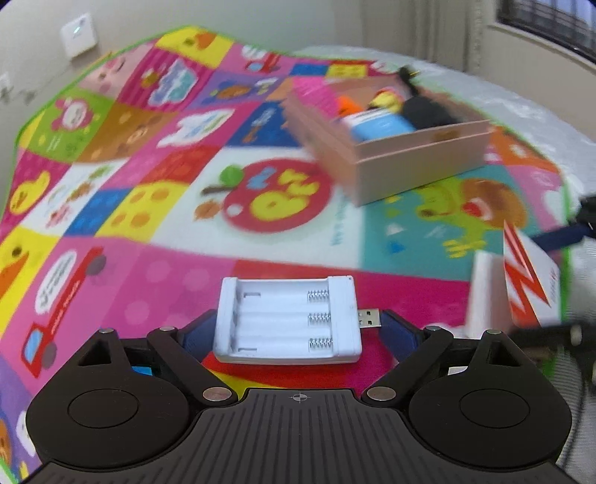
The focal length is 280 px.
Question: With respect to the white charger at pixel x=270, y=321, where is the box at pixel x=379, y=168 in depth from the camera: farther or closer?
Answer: farther

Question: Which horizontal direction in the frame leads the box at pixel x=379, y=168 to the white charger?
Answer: left

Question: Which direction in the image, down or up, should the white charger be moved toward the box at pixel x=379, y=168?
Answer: up

